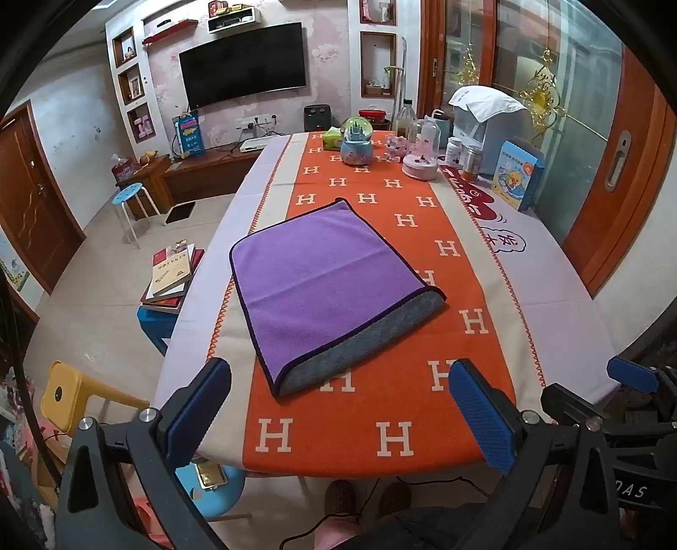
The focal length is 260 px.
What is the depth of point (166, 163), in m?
1.925
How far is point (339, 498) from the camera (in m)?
0.694
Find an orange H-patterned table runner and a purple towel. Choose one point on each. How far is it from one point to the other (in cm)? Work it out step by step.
Orange H-patterned table runner: pixel (381, 436), depth ≈ 28.0 cm
Purple towel: pixel (322, 279), depth ≈ 44.0 cm
Gap in the image plane ≈ 21.2 cm
Depth gap = 44.0 - 28.0 = 16.0 cm
Total distance = sqrt(gap in the image plane^2 + depth gap^2) = sqrt(21.2^2 + 16.0^2) = 26.6 cm
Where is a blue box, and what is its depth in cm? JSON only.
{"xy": [518, 174], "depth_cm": 53.8}
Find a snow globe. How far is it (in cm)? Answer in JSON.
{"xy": [356, 142], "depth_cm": 69.1}
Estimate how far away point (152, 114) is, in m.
1.622
